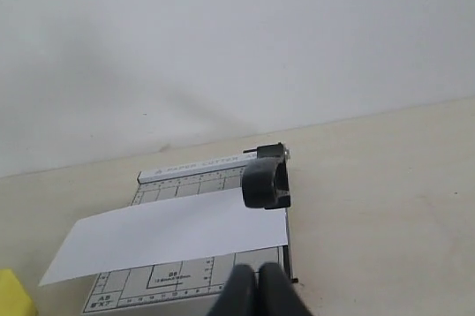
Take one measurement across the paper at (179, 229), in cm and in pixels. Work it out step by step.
Actual size ≈ 25.2 cm
Edge pixels: (59, 249), (285, 212)
Size in the image = √((285 - 59)² + (249 - 212)²) = 229 px
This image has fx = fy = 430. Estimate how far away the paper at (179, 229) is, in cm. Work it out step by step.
Depth = focal length · actual size / size in the image = 430 · 25.2 / 229 = 47.3 cm
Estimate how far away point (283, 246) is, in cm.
39.5
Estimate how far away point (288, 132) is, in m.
0.68
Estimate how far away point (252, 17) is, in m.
0.58
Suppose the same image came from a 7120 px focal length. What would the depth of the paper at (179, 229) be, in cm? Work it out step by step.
Depth = focal length · actual size / size in the image = 7120 · 25.2 / 229 = 783.5 cm
